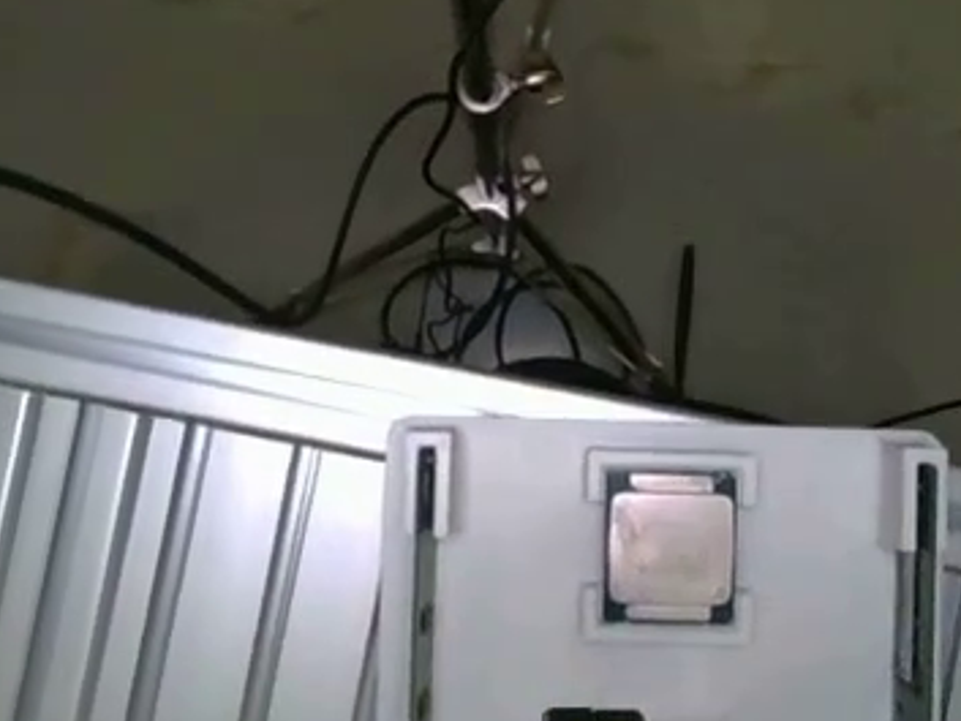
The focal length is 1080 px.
Q: With x set to the processor chip seen at (x=668, y=521)'s center column, would img[:, x:] contain the narrow groove seen at (x=306, y=461)'s center?
A: no
Q: Which side edge of the image does the narrow groove seen at (x=306, y=461) manage to be nearer to than the processor chip seen at (x=668, y=521), right or left?
A: left
